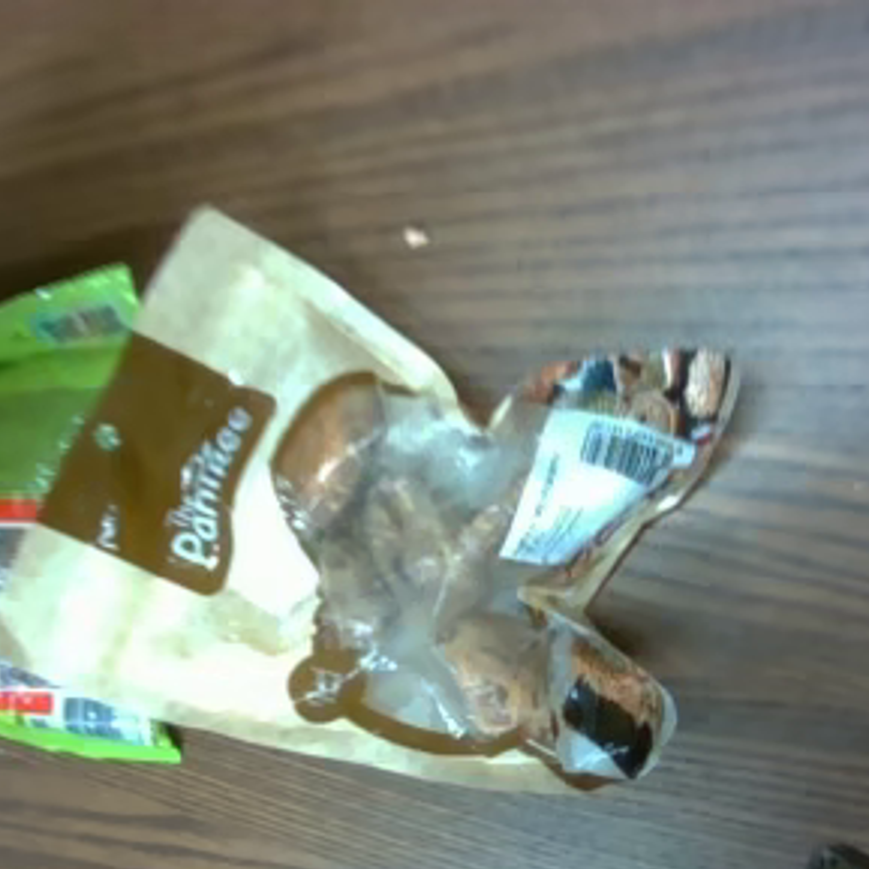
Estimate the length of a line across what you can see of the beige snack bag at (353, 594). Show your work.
Real size ~ 12.9 cm
Edge pixels: (308, 754), (422, 351)
Size in pixels = sqrt((422 - 308)**2 + (754 - 351)**2) = 419 px
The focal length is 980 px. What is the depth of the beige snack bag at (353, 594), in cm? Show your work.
Depth = focal length * real size / size in pixels = 980 * 12.9 / 419 = 30.2 cm
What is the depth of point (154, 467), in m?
0.304
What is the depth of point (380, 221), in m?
0.323
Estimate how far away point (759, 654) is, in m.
0.282
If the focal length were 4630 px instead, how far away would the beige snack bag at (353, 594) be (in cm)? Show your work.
Depth = focal length * real size / size in pixels = 4630 * 12.9 / 419 = 142.5 cm
